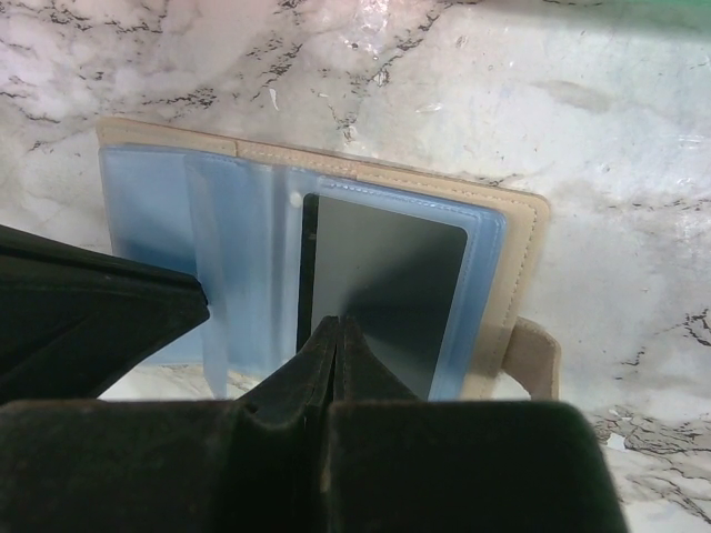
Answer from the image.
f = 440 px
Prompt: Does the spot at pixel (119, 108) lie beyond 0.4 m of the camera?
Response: No.

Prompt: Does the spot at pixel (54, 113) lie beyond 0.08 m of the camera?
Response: Yes.

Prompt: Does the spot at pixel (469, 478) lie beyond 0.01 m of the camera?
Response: Yes.

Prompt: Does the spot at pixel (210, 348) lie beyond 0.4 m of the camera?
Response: No.

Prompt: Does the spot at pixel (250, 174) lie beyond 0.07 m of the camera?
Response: Yes.

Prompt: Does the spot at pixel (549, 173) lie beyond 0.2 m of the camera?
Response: No.

